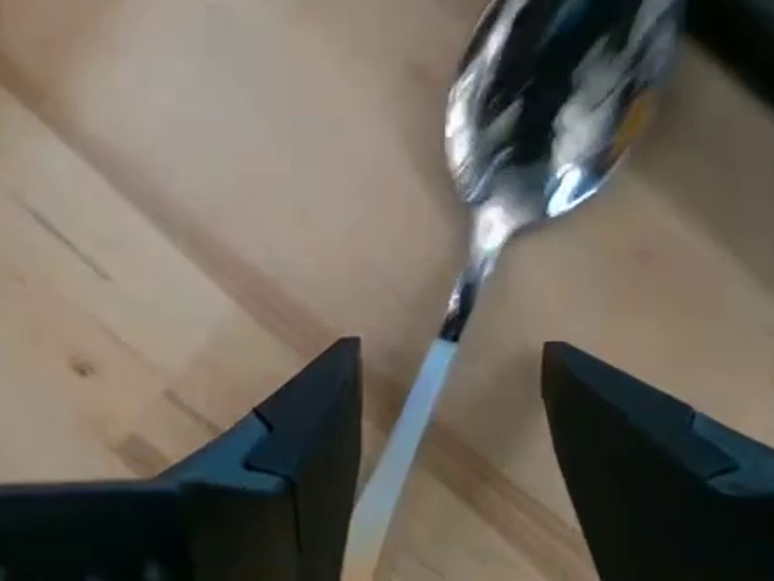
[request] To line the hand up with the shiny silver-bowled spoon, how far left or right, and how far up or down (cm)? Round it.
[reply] 2 to the right; 6 up
